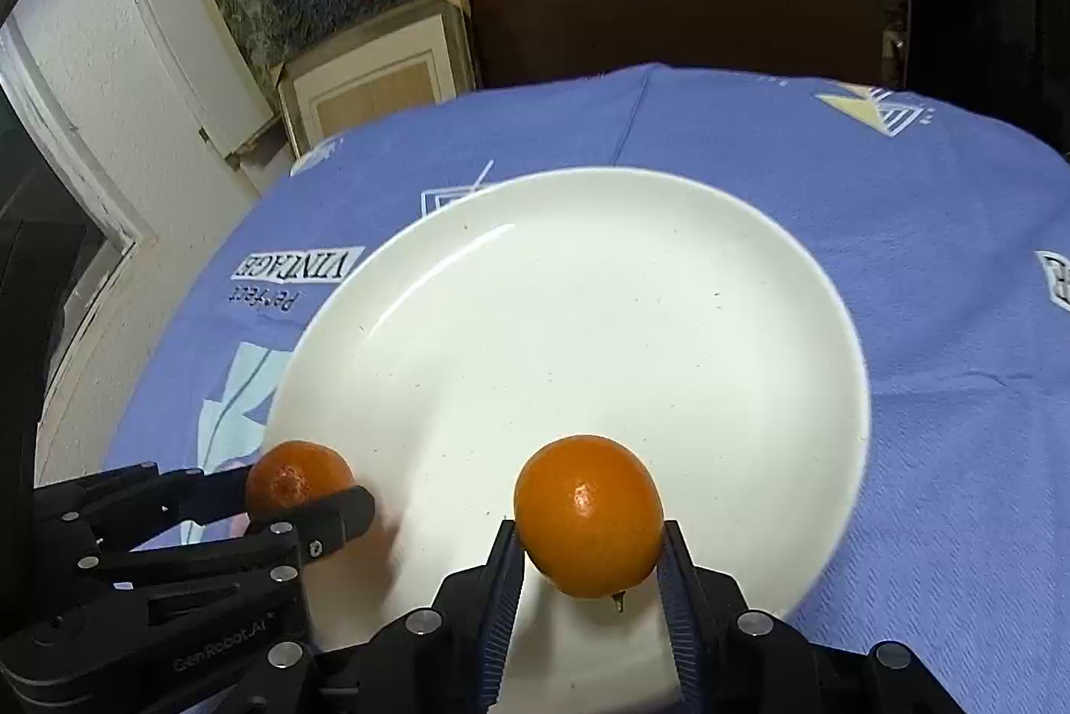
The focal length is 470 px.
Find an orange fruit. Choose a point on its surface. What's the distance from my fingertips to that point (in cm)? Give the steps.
Where the fingertips would meet: pixel (595, 545), depth ≈ 12.9 cm
Orange fruit: pixel (590, 517), depth ≈ 10.4 cm
Ahead = object depth - fingertip depth = 10.4 - 12.9 = -2.5 cm
Right of the fingertips ≈ -0.1 cm
Down from the fingertips ≈ -1.4 cm
Straight-line distance = √(ahead² + right² + down²) = √((-2.5)² + (-0.1)² + (-1.4)²) = 2.9 cm
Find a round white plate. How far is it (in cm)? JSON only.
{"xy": [637, 309], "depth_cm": 20.9}
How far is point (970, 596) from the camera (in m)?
0.12
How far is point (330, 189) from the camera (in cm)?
37.0
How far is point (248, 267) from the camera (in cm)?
33.6
